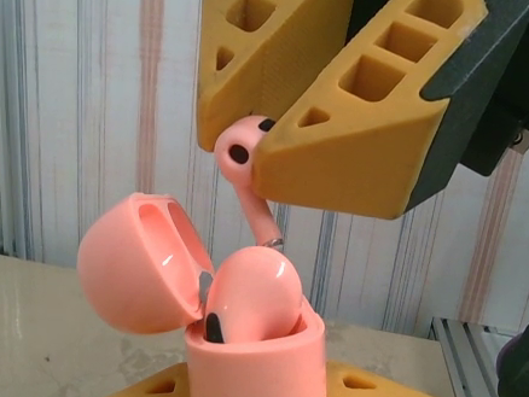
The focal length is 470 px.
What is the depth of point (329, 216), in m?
0.709
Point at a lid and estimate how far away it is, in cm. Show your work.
Position in the image: (143, 256)
Opposite edges: (87, 299), (199, 239)
Apparent span = √((199 − 87)² + (299 − 239)²) = 127 px
Real span ≈ 2.1 cm
Depth = focal length × real span / apparent span = 470 × 2.1 / 127 = 7.8 cm
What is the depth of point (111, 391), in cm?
48.4
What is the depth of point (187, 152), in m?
0.733
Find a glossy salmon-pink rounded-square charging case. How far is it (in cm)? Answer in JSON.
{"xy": [257, 392], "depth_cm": 6.4}
